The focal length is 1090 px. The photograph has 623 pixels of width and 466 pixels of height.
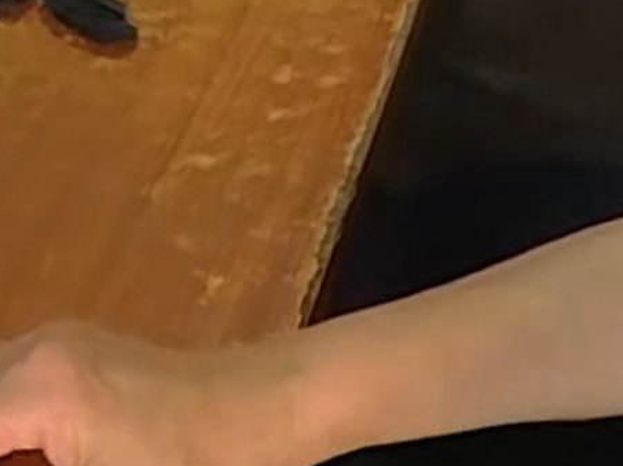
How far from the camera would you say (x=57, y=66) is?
0.571m

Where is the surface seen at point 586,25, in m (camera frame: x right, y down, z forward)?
(0.202, -0.153, 0.813)

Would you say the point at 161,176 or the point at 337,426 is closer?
the point at 337,426

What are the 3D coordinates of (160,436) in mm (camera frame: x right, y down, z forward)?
(-46, 62, 332)

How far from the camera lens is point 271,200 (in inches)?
19.27

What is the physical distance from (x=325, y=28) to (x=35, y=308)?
0.771 ft

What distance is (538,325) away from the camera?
0.379 m

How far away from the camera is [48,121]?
0.535 meters

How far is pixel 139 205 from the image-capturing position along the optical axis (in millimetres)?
492

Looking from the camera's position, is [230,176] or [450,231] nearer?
[230,176]

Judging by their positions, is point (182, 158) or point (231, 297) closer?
point (231, 297)

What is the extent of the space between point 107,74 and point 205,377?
0.263 m

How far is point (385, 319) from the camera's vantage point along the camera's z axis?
15.09 inches

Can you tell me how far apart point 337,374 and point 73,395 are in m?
0.085

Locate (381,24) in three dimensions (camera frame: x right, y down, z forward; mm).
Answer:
(38, -114, 596)

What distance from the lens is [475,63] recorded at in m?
0.812

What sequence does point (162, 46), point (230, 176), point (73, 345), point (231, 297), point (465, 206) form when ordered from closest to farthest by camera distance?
point (73, 345) → point (231, 297) → point (230, 176) → point (162, 46) → point (465, 206)

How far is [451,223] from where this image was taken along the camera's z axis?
3.072ft

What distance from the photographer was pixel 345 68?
0.563m

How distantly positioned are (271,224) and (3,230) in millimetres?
120

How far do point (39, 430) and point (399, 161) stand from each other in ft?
1.925

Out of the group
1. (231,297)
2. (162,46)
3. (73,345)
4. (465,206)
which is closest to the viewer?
(73,345)

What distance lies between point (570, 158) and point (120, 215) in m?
0.567
